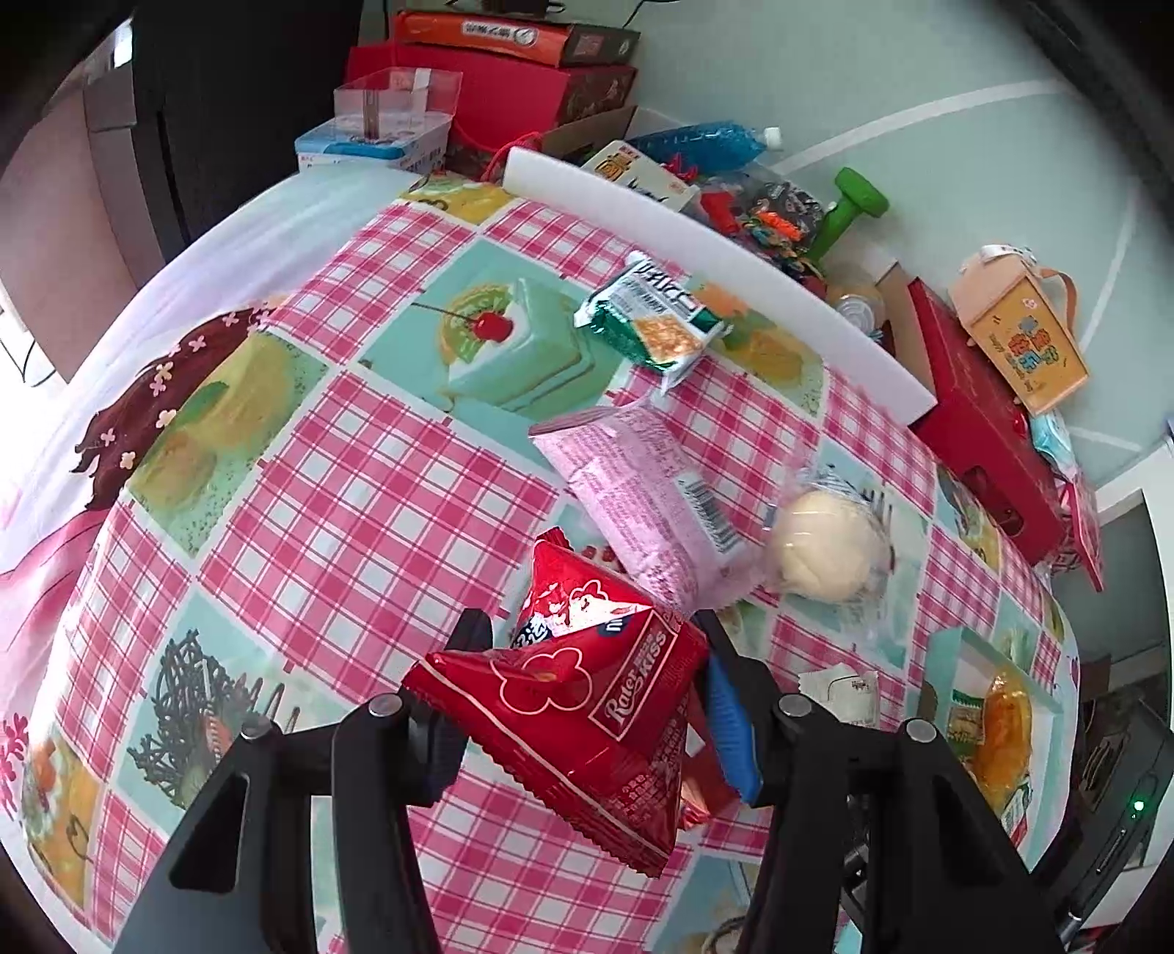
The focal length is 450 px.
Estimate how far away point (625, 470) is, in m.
0.18
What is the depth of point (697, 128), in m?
0.38
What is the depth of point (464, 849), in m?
0.13
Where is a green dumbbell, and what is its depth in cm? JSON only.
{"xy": [852, 206], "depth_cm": 38.3}
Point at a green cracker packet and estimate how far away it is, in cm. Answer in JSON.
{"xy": [654, 316], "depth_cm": 21.9}
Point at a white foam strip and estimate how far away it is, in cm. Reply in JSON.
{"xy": [720, 243], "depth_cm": 27.9}
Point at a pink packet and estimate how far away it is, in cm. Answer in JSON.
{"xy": [639, 492], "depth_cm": 17.5}
